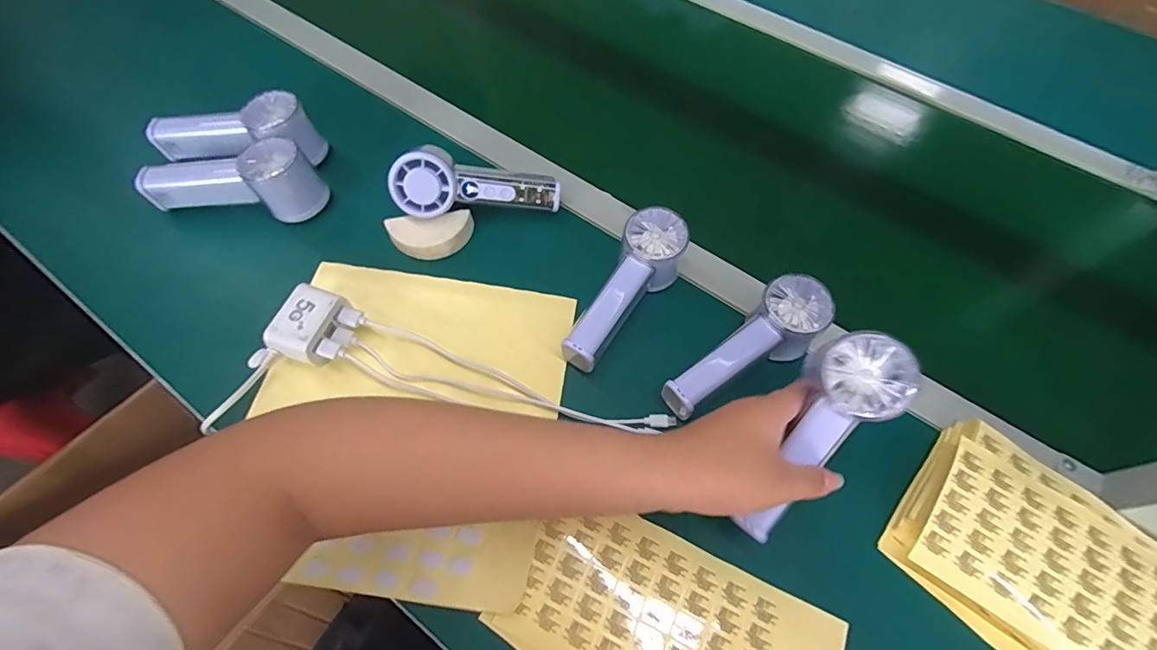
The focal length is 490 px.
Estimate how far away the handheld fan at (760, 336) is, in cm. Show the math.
Endpoints: (681, 419), (822, 284)
True span ~ 16.0 cm
Apparent span = sqrt((822 - 681)**2 + (419 - 284)**2) = 195 px
Depth = focal length * true span / apparent span = 490 * 16.0 / 195 = 40.2 cm
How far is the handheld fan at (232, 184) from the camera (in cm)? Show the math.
Endpoints: (137, 173), (330, 193)
True span ~ 18.7 cm
Apparent span = sqrt((330 - 137)**2 + (193 - 173)**2) = 194 px
Depth = focal length * true span / apparent span = 490 * 18.7 / 194 = 47.2 cm
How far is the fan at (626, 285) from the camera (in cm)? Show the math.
Endpoints: (670, 209), (584, 372)
True span ~ 16.2 cm
Apparent span = sqrt((670 - 584)**2 + (372 - 209)**2) = 184 px
Depth = focal length * true span / apparent span = 490 * 16.2 / 184 = 43.1 cm
